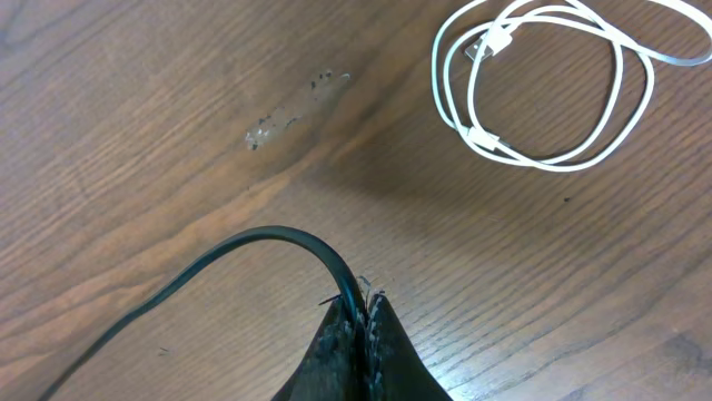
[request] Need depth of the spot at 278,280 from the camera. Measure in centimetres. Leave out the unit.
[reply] 22.8
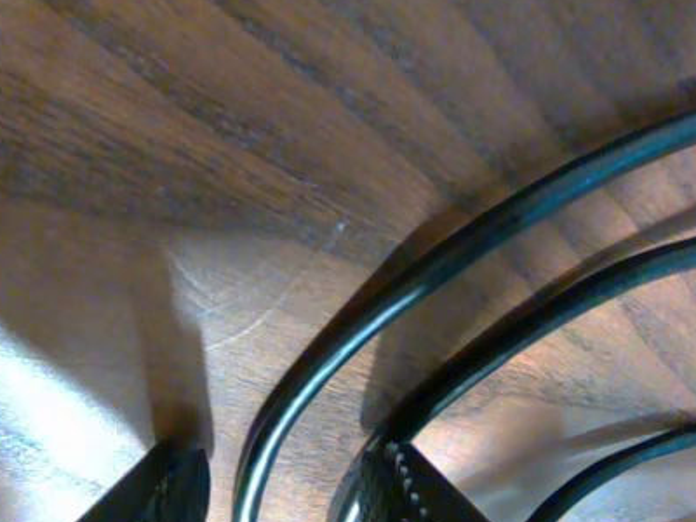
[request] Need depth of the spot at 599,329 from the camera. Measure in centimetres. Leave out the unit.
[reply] 10.5
